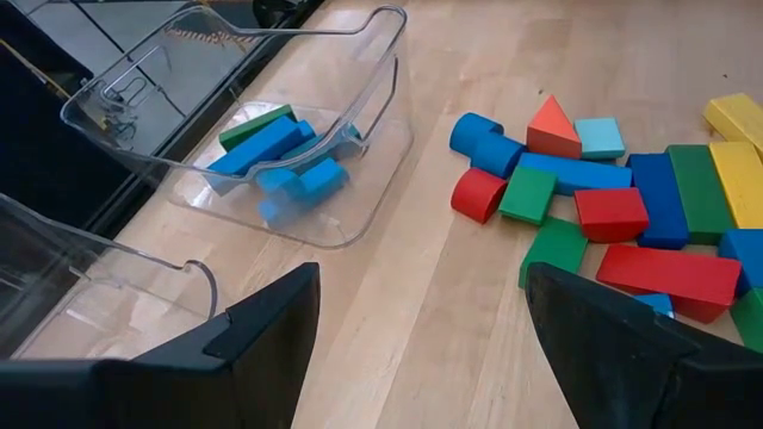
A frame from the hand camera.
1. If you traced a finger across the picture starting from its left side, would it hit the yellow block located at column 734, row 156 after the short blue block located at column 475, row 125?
Yes
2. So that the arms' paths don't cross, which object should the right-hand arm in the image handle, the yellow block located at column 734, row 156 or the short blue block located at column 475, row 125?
The yellow block
